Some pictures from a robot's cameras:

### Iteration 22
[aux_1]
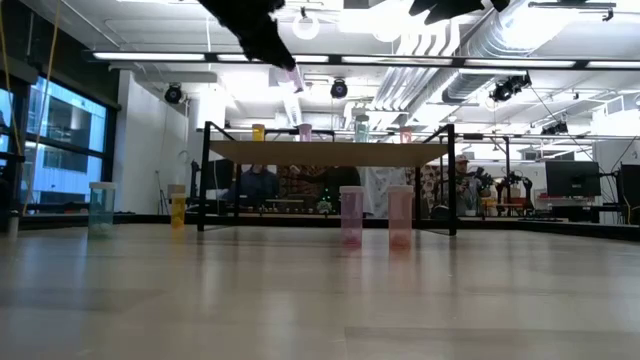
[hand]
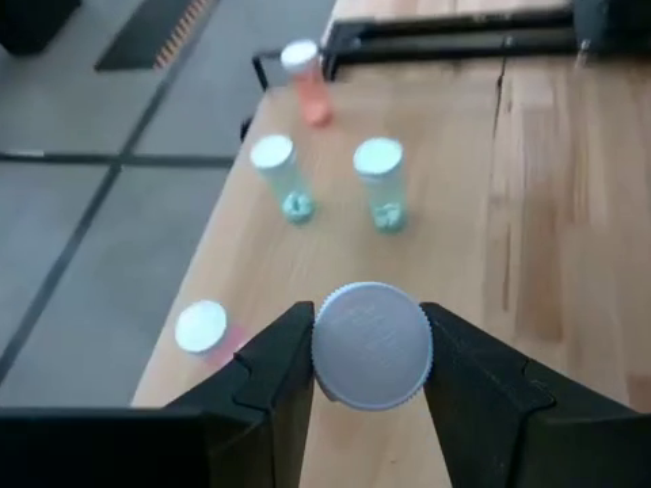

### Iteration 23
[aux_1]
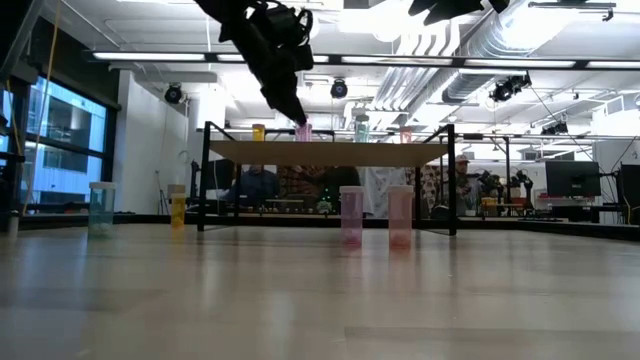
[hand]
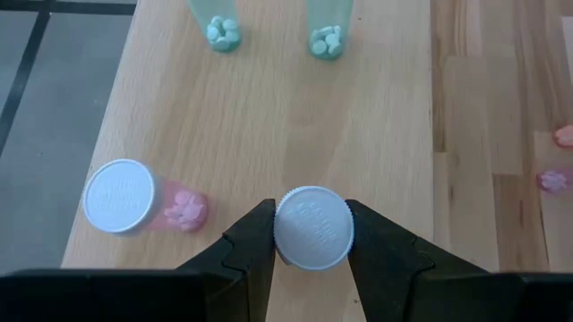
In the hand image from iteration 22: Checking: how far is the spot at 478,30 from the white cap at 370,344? Approximately 614 millimetres

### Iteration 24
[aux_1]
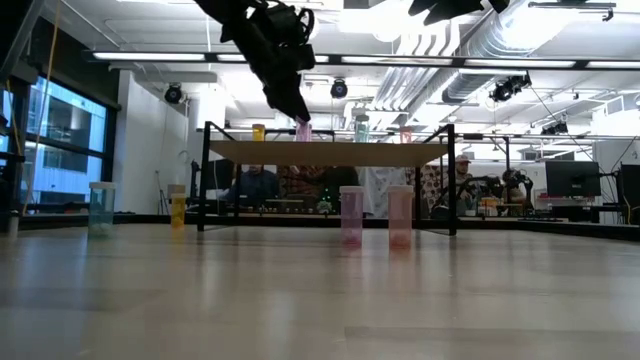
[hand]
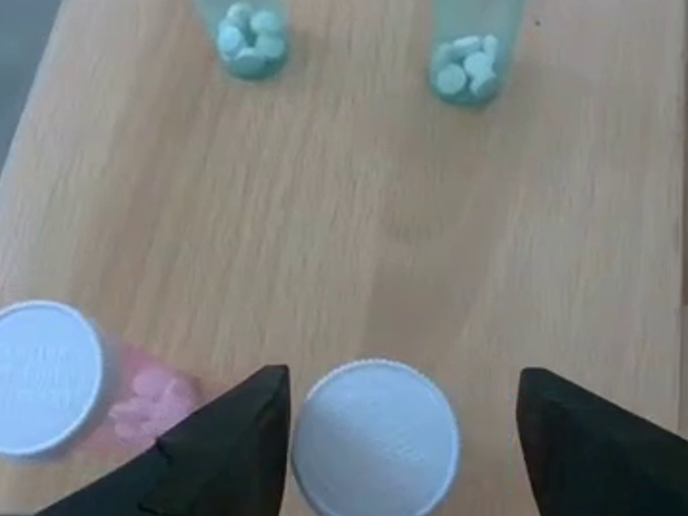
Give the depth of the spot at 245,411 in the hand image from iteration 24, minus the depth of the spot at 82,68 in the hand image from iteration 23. -1308 millimetres
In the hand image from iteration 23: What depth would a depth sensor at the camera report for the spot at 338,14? Approximately 154 millimetres
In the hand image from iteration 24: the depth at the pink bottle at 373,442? Approximately 96 millimetres
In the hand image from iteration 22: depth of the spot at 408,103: Approximately 342 millimetres
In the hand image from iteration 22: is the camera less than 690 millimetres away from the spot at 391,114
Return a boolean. True
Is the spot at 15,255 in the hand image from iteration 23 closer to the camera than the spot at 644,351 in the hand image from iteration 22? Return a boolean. False
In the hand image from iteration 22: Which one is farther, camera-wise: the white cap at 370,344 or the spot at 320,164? The spot at 320,164
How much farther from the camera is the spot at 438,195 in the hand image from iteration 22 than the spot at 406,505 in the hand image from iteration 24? 197 millimetres
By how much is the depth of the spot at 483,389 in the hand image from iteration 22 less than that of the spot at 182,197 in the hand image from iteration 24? 107 millimetres
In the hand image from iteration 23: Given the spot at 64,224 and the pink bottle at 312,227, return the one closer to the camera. The pink bottle at 312,227
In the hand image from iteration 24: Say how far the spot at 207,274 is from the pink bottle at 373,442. Approximately 87 millimetres
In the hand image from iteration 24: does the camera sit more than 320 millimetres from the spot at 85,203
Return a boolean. False
